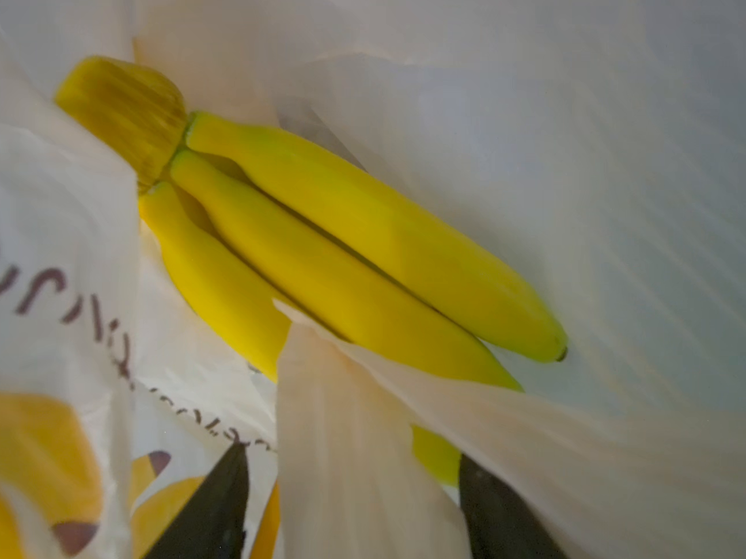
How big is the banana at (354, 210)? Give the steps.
Real span ≈ 19.3 cm
Edges: (206, 113), (565, 348)
Apparent span = √((565 − 206)² + (348 − 113)²) = 429 px
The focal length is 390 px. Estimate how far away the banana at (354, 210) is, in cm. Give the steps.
Distance from the camera = focal length × real span ÷ apparent span = 390 × 19.3 ÷ 429 = 17.5 cm
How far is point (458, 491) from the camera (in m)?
0.099
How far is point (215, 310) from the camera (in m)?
0.173
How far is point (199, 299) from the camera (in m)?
0.175
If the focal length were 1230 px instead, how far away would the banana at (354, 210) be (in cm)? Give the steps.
Distance from the camera = focal length × real span ÷ apparent span = 1230 × 19.3 ÷ 429 = 55.3 cm
